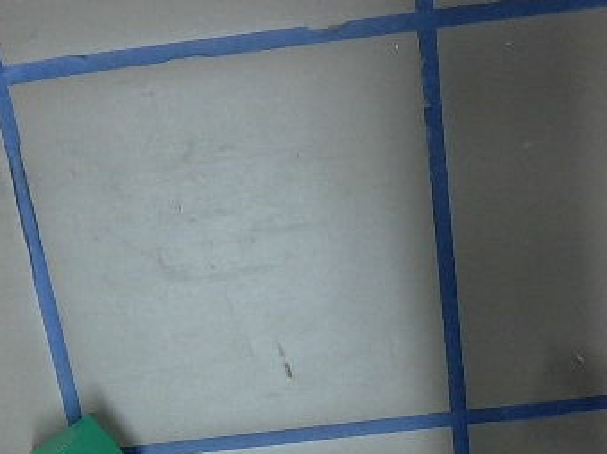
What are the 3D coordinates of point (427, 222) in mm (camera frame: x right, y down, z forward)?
(71, -2, 483)

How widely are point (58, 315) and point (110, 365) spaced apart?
0.043 meters

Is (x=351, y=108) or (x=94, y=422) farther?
(x=94, y=422)

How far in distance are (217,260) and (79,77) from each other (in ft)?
0.414

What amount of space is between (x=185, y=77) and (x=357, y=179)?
0.362 ft

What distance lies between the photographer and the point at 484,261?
48.6 cm

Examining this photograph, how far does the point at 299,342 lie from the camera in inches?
19.83

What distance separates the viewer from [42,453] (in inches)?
19.54

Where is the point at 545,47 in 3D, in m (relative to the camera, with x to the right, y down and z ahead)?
(0.131, -0.097, 0.458)

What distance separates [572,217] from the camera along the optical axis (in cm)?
47.8

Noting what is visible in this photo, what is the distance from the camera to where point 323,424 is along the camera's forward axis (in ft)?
1.690

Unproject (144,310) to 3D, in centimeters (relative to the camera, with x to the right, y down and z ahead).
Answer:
(-9.5, 5.0, 50.4)

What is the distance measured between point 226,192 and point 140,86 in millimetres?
74

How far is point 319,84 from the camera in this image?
47.0cm

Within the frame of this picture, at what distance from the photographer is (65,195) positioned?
49.1 cm

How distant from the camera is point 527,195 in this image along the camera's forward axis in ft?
1.563

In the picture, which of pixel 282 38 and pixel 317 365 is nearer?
pixel 282 38

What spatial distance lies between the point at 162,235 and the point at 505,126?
20.6 cm

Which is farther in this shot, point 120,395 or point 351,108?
point 120,395

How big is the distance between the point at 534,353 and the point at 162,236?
233mm

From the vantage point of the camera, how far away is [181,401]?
0.516 metres
